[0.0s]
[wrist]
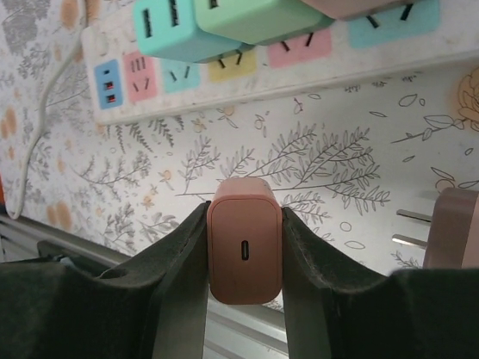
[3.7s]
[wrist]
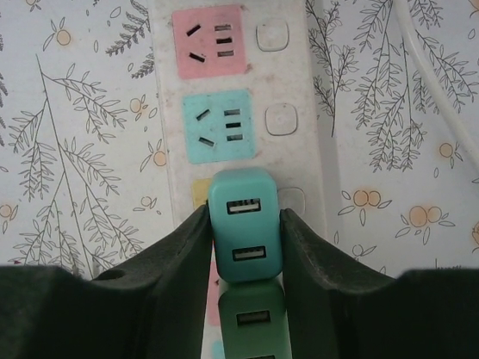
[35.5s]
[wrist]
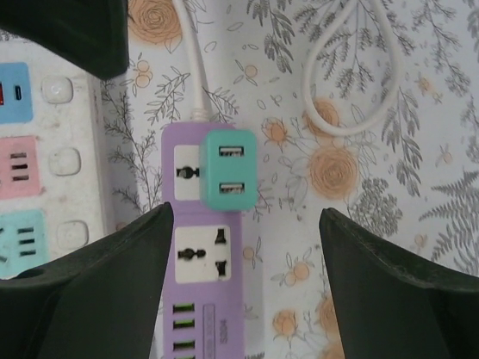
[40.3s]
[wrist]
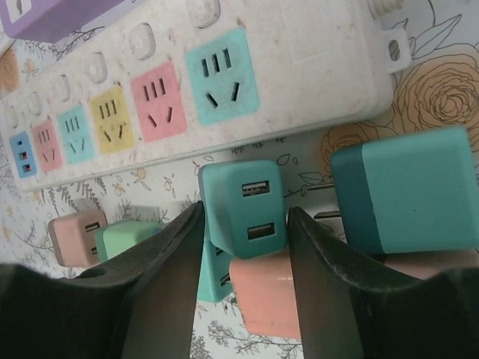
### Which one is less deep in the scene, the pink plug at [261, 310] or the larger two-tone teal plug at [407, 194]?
larger two-tone teal plug

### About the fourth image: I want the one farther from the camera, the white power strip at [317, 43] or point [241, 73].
point [241, 73]

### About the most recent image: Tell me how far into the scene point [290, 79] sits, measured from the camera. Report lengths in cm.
12.4

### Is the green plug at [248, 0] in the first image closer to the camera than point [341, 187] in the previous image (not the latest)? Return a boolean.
true

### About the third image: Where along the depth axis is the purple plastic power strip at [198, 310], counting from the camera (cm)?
20.5

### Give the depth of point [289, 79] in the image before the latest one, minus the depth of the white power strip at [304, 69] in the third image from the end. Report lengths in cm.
8.8

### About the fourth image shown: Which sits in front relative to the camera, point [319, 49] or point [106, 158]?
point [319, 49]

